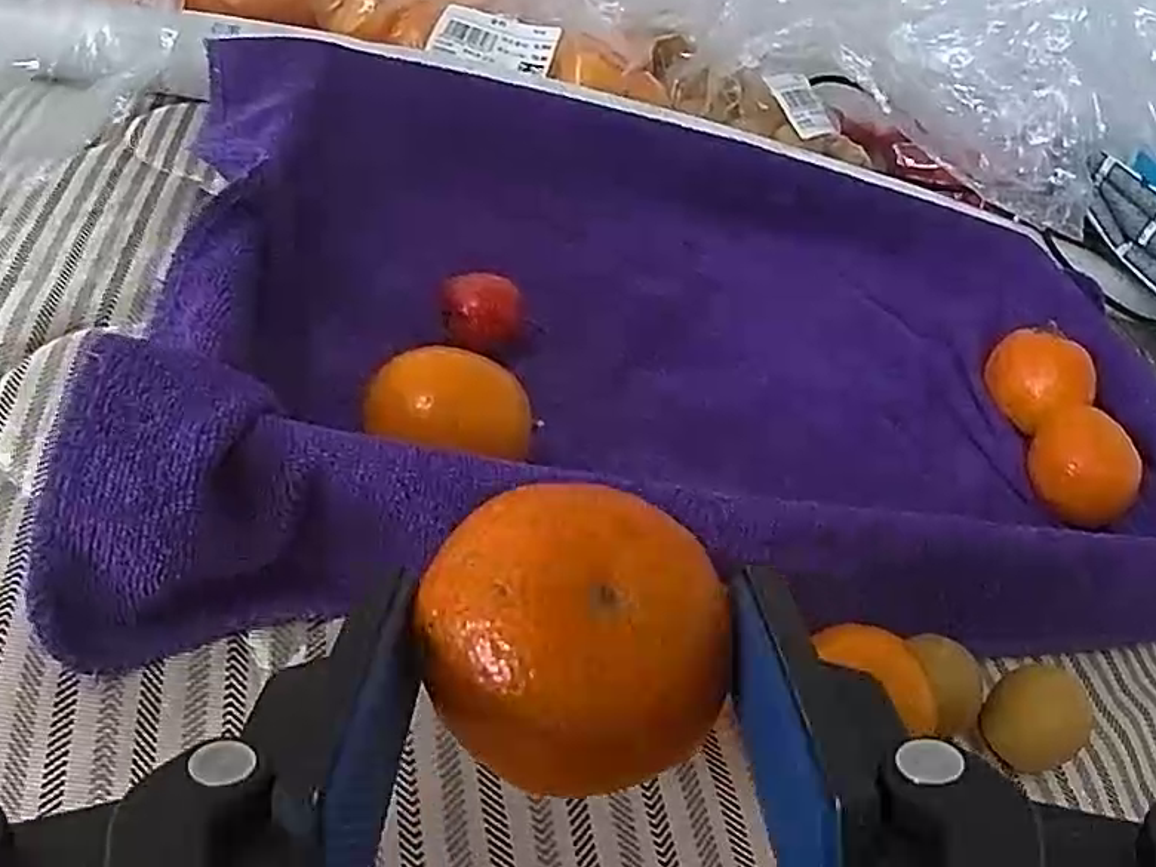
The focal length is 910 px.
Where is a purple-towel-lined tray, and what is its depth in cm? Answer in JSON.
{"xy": [735, 276], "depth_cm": 32.6}
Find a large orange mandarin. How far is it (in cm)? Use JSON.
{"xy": [572, 635], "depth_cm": 10.2}
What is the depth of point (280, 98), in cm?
27.1
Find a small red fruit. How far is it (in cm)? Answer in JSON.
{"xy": [480, 309], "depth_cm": 23.6}
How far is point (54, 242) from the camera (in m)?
0.236
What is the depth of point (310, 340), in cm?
22.6
